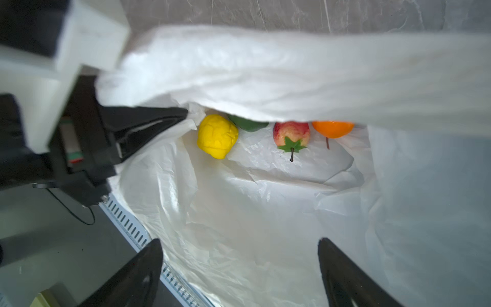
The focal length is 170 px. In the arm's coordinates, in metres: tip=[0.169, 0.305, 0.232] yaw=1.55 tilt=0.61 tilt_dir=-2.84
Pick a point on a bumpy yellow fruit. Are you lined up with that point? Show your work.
Bumpy yellow fruit: pixel (218, 139)
Where the gripper would land if it went straight down: (268, 196)
Error right in the image ≈ -0.077 m
Error up in the image ≈ 0.087 m
Image right, in the arm's axes = (cos(yaw), sin(yaw)) = (cos(1.55), sin(1.55)) = (0.021, 1.000)
Image up, in the arm's axes = (-sin(yaw), cos(yaw)) = (-1.000, 0.021)
Move = error right × image right + error up × image up = -0.077 × (0.021, 1.000) + 0.087 × (-1.000, 0.021) = (-0.089, -0.075) m
New position = tip + move = (0.169, 0.305) + (-0.089, -0.075) = (0.080, 0.230) m
Distance to move = √((-0.089)² + (-0.075)²) = 0.116 m
Lined up (within 0.02 m)? 0.116 ≥ 0.02, so no
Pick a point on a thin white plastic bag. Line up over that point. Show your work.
Thin white plastic bag: pixel (266, 212)
Where the gripper would land if it went straight down: (268, 196)
Error right in the image ≈ -0.004 m
Error up in the image ≈ -0.027 m
Image right, in the arm's axes = (cos(yaw), sin(yaw)) = (cos(1.55), sin(1.55)) = (0.021, 1.000)
Image up, in the arm's axes = (-sin(yaw), cos(yaw)) = (-1.000, 0.021)
Move = error right × image right + error up × image up = -0.004 × (0.021, 1.000) + (-0.027) × (-1.000, 0.021) = (0.027, -0.005) m
New position = tip + move = (0.169, 0.305) + (0.027, -0.005) = (0.196, 0.300) m
Distance to move = √(0.027² + (-0.005)²) = 0.027 m
Lined up before moving (within 0.02 m)? 0.027 ≥ 0.02, so no
